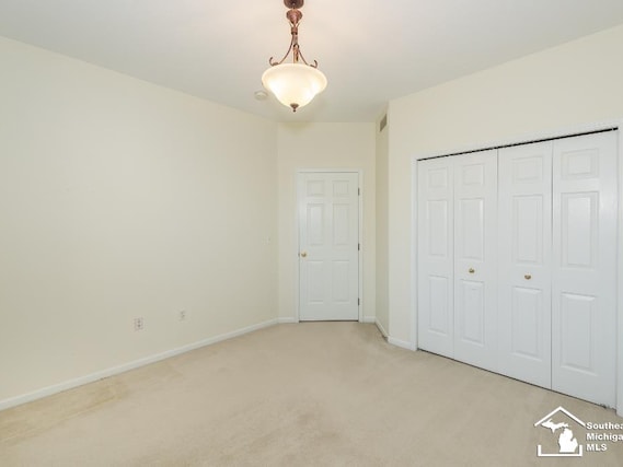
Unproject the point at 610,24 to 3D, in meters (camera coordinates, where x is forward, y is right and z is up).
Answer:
(2.08, 2.05, 1.43)

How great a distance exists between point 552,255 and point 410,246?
1205 millimetres

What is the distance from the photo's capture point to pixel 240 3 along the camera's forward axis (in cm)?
193

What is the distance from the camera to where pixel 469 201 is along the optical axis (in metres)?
2.90

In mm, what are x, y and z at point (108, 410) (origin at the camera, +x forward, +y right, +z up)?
(2247, -1475, -1292)

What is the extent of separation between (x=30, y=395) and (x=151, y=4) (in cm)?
296

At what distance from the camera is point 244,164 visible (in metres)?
3.87

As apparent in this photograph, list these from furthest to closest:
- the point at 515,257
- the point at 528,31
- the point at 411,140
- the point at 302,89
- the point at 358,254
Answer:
the point at 358,254
the point at 411,140
the point at 515,257
the point at 528,31
the point at 302,89

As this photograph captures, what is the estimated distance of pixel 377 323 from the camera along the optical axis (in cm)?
408

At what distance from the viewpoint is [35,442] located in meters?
1.92

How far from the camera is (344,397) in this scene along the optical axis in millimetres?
2377

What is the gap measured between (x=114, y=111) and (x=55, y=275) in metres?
1.51

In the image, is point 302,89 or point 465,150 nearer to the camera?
point 302,89

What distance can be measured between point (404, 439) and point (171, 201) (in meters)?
2.91

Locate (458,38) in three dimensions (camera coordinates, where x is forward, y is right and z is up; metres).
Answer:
(2.27, 1.09, 1.45)

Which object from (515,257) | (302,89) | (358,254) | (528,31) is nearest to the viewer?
(302,89)

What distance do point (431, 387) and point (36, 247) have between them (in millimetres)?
3343

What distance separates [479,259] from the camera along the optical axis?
9.37 feet

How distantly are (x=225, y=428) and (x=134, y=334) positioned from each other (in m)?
1.49

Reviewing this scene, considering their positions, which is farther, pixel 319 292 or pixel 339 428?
pixel 319 292

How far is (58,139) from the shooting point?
2.51 meters

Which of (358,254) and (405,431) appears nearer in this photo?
(405,431)

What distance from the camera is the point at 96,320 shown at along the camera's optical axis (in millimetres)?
2714
